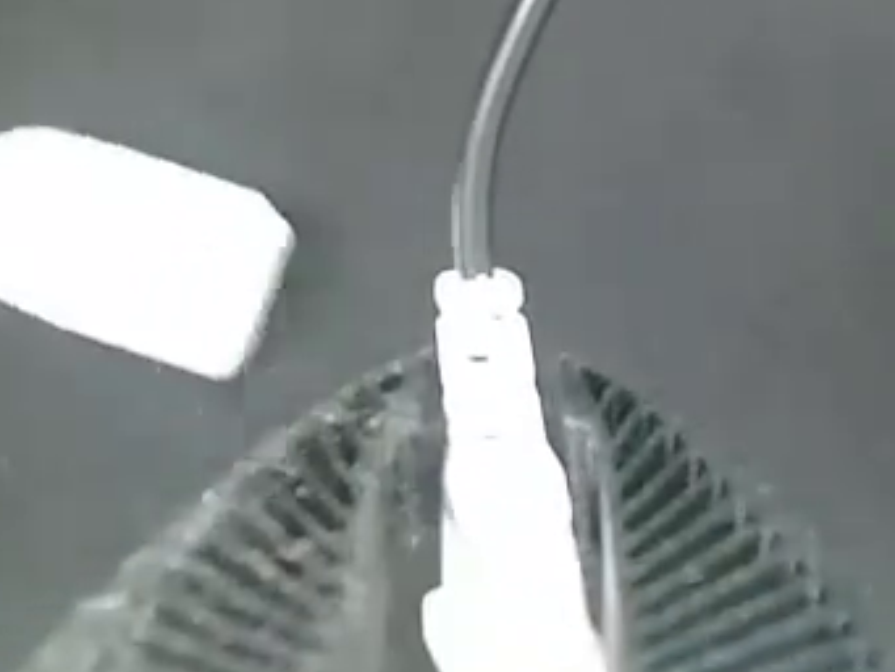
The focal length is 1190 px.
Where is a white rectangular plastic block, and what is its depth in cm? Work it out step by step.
Position in the image: (122, 248)
Endpoints: (78, 334), (138, 153)
Apparent span = √((138 − 78)² + (334 − 153)²) = 191 px
Actual span ≈ 3.7 cm
Distance = focal length × actual span ÷ apparent span = 1190 × 3.7 ÷ 191 = 23.1 cm
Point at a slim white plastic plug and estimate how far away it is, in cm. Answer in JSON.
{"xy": [502, 589], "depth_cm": 11.7}
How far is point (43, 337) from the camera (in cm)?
23.8
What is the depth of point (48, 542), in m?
0.25
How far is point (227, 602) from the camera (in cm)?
9.1
